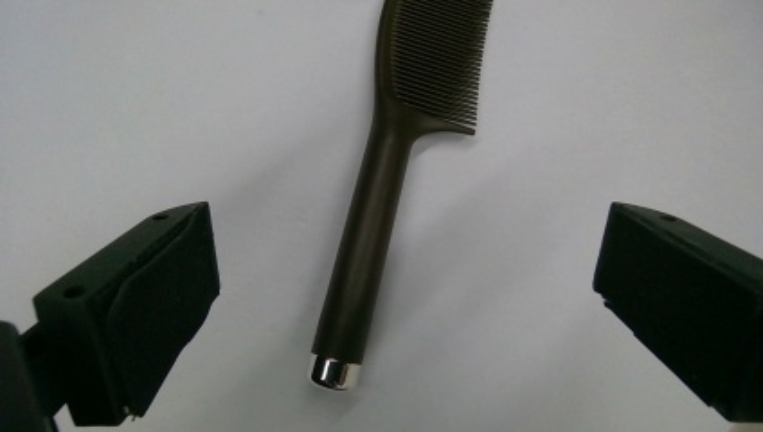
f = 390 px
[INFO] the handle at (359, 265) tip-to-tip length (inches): 4
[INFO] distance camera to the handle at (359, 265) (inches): 6
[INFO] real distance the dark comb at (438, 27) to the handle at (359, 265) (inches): 5
